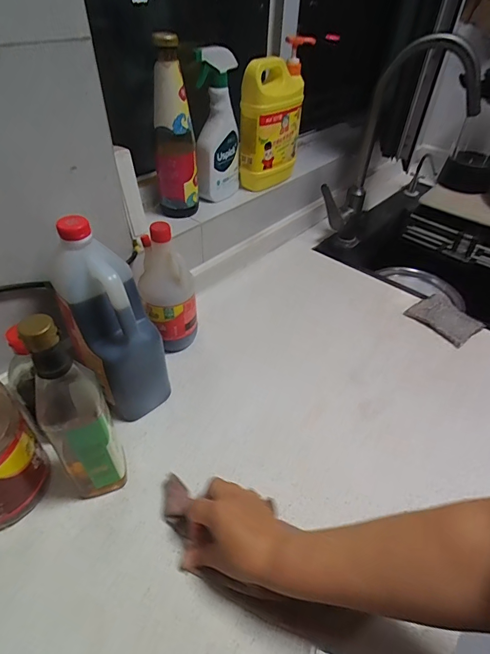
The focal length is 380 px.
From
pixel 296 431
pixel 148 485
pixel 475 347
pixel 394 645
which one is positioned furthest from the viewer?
pixel 475 347

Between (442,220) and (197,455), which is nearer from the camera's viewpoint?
(197,455)

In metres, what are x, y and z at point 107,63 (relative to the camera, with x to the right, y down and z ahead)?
(-0.229, -0.439, 0.639)

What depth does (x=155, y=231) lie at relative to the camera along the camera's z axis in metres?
0.557

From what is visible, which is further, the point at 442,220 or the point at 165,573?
the point at 442,220

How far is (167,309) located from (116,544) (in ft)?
1.069

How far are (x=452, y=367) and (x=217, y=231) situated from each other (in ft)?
1.733

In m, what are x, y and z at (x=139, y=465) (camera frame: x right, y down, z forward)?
(-0.142, 0.186, 0.514)

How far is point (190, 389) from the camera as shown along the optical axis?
62.8 cm

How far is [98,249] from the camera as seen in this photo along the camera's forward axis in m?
0.466

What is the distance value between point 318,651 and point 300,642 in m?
0.019

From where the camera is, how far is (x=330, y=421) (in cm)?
59.8

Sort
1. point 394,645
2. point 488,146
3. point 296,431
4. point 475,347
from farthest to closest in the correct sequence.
point 488,146
point 475,347
point 296,431
point 394,645

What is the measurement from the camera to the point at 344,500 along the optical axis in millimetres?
497

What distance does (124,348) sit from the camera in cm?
49.5

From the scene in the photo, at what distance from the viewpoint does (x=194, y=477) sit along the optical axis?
50.7 centimetres

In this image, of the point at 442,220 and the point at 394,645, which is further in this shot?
the point at 442,220

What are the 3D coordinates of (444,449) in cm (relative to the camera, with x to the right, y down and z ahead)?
(29.7, 18.2, 56.8)

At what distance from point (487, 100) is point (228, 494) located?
1.078 metres

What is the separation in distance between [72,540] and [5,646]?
0.100m

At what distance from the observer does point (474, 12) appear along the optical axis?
609 mm

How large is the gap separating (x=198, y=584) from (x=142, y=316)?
32.6cm

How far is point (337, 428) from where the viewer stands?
1.933 feet
